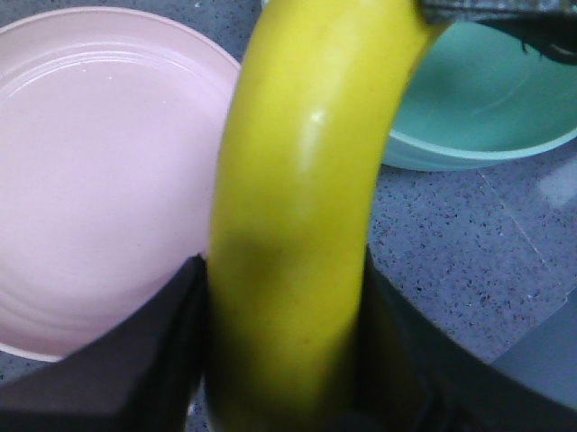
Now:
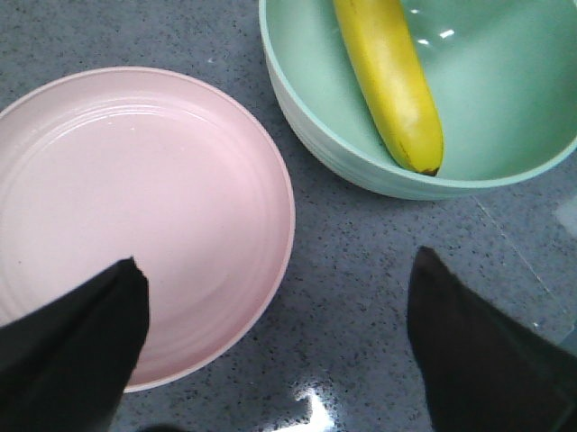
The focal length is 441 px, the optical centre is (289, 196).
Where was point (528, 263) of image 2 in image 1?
[526, 234]
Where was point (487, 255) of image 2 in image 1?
[484, 224]
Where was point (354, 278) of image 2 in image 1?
hidden
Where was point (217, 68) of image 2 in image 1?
[205, 14]
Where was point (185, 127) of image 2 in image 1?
[168, 78]
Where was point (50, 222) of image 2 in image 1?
[18, 178]
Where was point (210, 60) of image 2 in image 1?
[197, 5]
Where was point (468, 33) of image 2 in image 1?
out of view
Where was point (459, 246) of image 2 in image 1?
[456, 214]
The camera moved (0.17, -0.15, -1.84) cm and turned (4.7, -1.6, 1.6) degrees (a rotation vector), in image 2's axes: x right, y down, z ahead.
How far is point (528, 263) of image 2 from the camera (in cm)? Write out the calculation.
Match in image 1: (526, 234)
Lens distortion: small
Corrected for the turn = (526, 234) rotated by (-4.7, 1.6, -1.6) degrees = (546, 265)
Disparity in x = 546 - 528 = 18 px
Pixels from centre = 546 - 289 = 257 px
Depth = (focal length × move right - pixels from centre × move ahead) / disparity = (441 × 0.17 - 257 × (-1.84)) / 18 = (74.97 - (-472.88)) / 18 = 547.85 / 18 = 30.4 cm
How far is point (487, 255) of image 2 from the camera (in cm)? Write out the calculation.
Match in image 1: (484, 224)
Lens distortion: small
Corrected for the turn = (484, 224) rotated by (-4.7, 1.6, -1.6) degrees = (502, 255)
Disparity in x = 502 - 487 = 15 px
Pixels from centre = 502 - 289 = 213 px
Depth = (focal length × move right - pixels from centre × move ahead) / disparity = (441 × 0.17 - 213 × (-1.84)) / 15 = (74.97 - (-391.92)) / 15 = 466.89 / 15 = 31.1 cm
